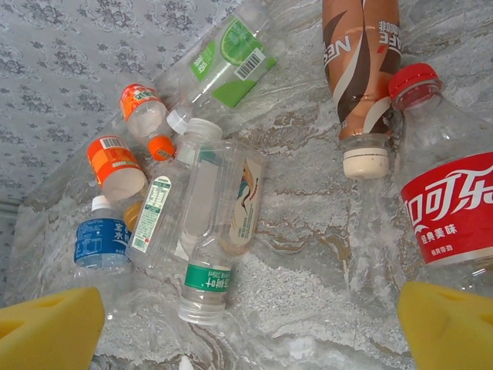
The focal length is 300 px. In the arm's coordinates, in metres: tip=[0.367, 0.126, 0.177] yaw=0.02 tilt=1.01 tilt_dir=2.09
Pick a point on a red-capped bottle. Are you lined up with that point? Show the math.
Red-capped bottle: at (444, 177)
Where the gripper would land if lowered vertically: (388, 303)
Gap right in the picture ≈ 0.055 m
Gap up in the picture ≈ 0.059 m
Picture right, in the arm's axes = (cos(yaw), sin(yaw)) = (cos(0.02), sin(0.02)) = (1.000, 0.020)
Picture up, in the arm's axes = (-sin(yaw), cos(yaw)) = (-0.020, 1.000)
Move = gap right × picture right + gap up × picture up = 0.055 × (1.000, 0.020) + 0.059 × (-0.020, 1.000) = (0.054, 0.060) m
New position = tip + move = (0.367, 0.126) + (0.054, 0.060) = (0.421, 0.186) m
Distance to move = √(0.054² + 0.060²) = 0.081 m
Lined up (within 0.02 m)? 0.081 ≥ 0.02, so no
